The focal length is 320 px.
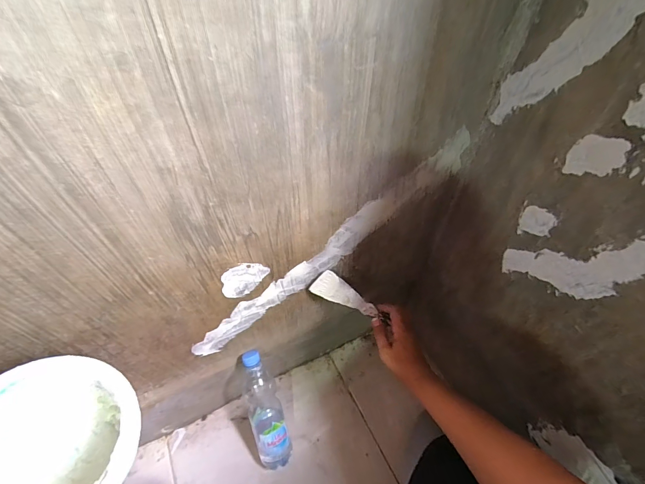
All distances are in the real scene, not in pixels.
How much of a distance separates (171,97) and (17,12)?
0.09 metres

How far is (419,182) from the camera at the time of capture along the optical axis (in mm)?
497

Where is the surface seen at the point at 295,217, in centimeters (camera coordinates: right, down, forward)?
(-3.6, -3.2, 42.9)

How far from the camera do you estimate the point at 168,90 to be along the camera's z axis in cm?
25.9

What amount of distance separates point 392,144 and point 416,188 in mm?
113

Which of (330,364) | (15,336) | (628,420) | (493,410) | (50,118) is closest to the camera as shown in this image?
(50,118)

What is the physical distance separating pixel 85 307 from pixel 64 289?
3.9 centimetres

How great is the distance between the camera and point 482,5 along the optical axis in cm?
33.5

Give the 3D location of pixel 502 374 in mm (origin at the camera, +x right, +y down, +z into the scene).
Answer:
(336, 247, 607)

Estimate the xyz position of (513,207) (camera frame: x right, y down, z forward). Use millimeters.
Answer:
(275, -50, 467)

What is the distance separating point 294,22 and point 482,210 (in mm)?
402

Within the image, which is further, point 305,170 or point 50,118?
point 305,170

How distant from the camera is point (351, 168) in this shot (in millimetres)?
411

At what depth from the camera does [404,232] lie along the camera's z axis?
1.900ft

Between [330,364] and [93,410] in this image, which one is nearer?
[93,410]

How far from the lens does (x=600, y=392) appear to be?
44.0 cm

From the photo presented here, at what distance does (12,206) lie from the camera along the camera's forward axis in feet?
0.86

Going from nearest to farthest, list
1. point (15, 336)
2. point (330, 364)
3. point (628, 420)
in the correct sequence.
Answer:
point (15, 336), point (628, 420), point (330, 364)

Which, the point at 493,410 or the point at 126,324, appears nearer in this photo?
the point at 126,324

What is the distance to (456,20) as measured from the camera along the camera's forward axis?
333mm

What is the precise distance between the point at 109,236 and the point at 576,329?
58.2 cm

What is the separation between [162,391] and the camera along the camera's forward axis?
597 millimetres

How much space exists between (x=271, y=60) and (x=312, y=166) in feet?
0.41
